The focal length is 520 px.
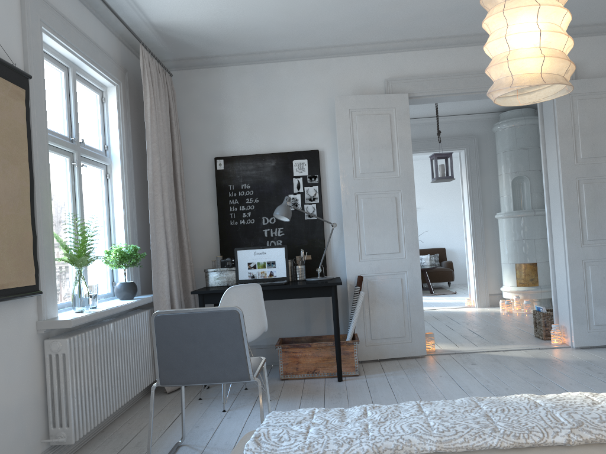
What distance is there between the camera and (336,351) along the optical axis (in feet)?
13.1

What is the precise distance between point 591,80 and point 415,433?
446cm

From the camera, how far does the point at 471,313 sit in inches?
278

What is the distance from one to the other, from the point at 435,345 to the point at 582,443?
13.4ft

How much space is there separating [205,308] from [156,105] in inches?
91.3

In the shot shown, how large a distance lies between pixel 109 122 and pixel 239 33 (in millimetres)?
1276

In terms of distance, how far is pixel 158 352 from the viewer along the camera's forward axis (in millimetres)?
2422

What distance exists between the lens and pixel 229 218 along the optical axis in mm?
4744

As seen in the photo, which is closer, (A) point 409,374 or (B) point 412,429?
(B) point 412,429

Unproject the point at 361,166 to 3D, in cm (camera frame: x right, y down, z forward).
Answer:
(52, -61, 460)

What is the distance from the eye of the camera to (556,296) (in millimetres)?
4912

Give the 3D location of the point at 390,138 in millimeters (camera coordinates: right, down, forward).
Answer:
(772, -867, 4638)

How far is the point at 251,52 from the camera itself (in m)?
4.70

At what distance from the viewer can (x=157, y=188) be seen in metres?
4.02

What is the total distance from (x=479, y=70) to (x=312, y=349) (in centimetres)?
288

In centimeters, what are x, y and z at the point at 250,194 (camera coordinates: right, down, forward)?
(-47, -38, 474)

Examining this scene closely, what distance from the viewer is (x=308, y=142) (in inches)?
188

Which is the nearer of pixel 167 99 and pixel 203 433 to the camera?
pixel 203 433

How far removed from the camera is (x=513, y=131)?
715 cm

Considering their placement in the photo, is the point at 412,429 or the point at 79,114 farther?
the point at 79,114

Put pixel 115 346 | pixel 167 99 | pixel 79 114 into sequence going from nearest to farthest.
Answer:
pixel 115 346
pixel 79 114
pixel 167 99

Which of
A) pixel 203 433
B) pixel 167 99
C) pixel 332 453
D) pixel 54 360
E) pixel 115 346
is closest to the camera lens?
pixel 332 453

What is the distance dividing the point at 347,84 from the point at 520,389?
115 inches
